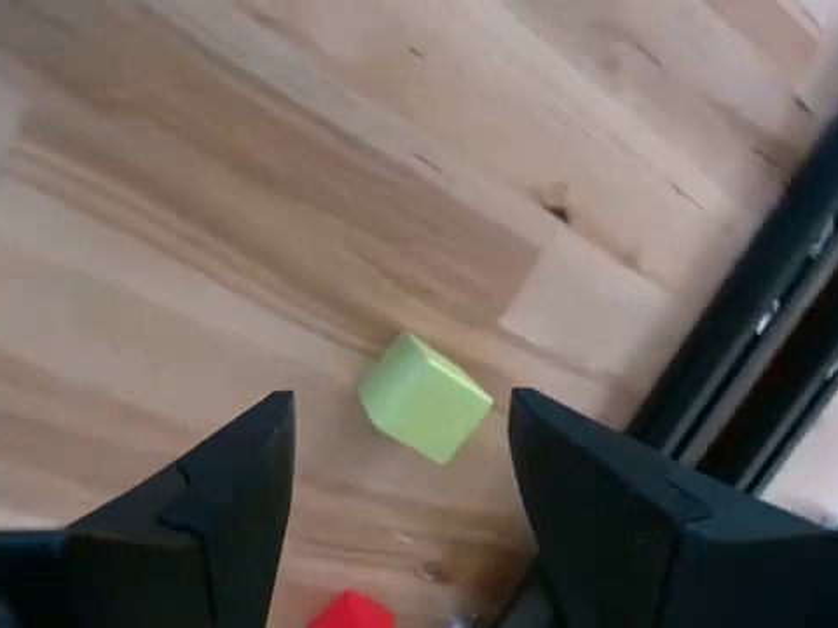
Question: How far forward until the jaws are level with the yellow-green cube at [423, 396]? (in cm) Round it.
Answer: 7

Question: Can you confirm the jaws are lined up with the yellow-green cube at [423, 396] to within 2cm? Return a boolean.
Answer: false

